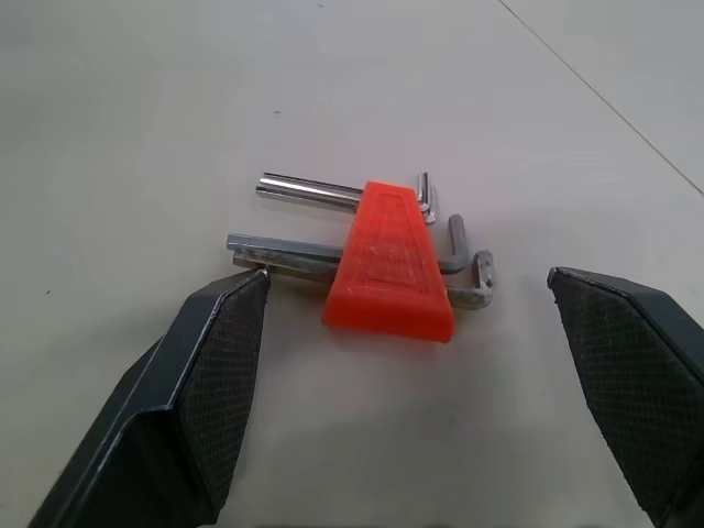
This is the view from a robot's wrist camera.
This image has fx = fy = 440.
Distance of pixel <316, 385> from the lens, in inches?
3.9 in
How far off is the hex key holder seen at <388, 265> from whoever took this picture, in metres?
0.102 m
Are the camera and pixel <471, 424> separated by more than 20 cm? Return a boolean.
false
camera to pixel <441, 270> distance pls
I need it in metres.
0.121 m
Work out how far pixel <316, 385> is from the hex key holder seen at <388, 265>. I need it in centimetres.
3.2 cm
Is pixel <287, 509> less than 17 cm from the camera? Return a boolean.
true
